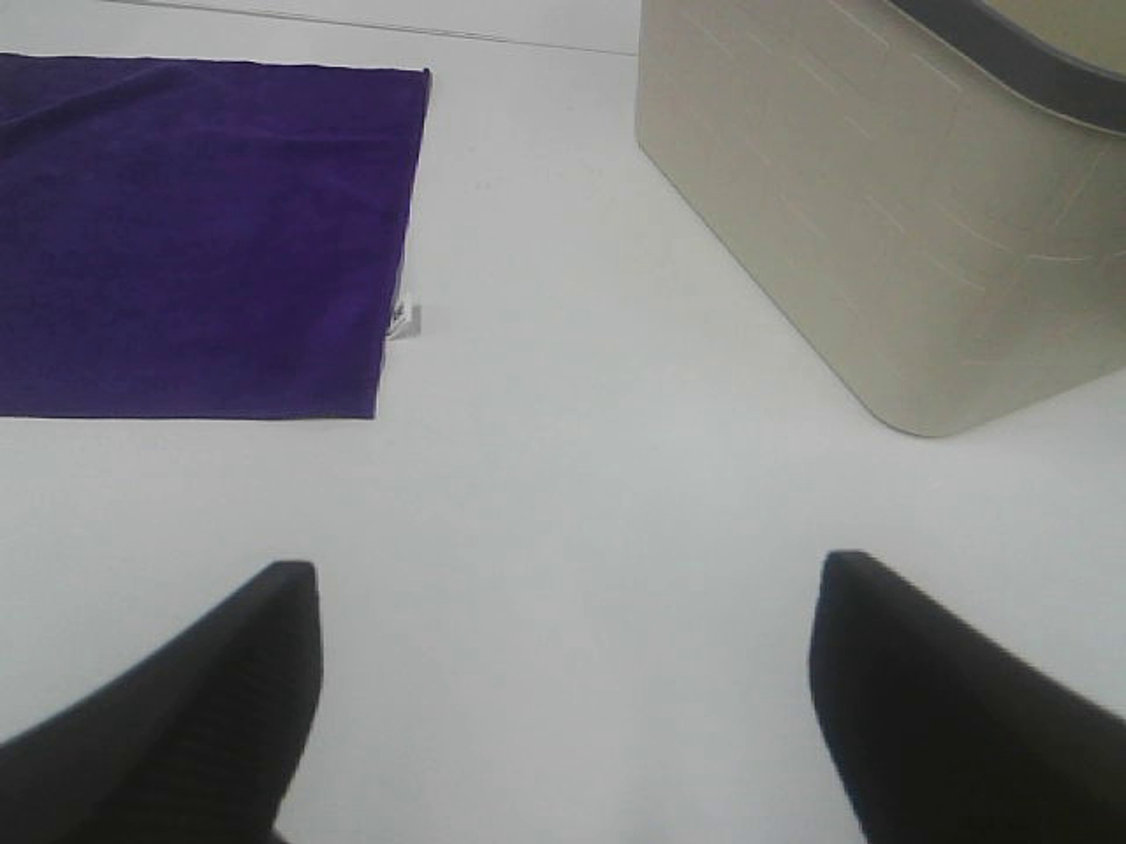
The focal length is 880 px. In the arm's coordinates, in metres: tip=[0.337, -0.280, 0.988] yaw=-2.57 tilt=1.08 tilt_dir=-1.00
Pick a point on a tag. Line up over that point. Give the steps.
Tag: at (405, 320)
Going straight down, the gripper lands: below the image
Gap right in the image ≈ -0.076 m
Gap up in the image ≈ 0.291 m
Image right, in the arm's axes = (cos(yaw), sin(yaw)) = (cos(-2.57), sin(-2.57)) = (-0.841, -0.541)
Image up, in the arm's axes = (-sin(yaw), cos(yaw)) = (0.541, -0.841)
Move = gap right × image right + gap up × image up = -0.076 × (-0.841, -0.541) + 0.291 × (0.541, -0.841) = (0.221, -0.204) m
Goal = tip + move = (0.337, -0.280) + (0.221, -0.204) = (0.558, -0.484) m
Length of the move = √(0.221² + (-0.204)²) = 0.301 m
Lined up already (within 0.02 m)? 0.301 ≥ 0.02, so no
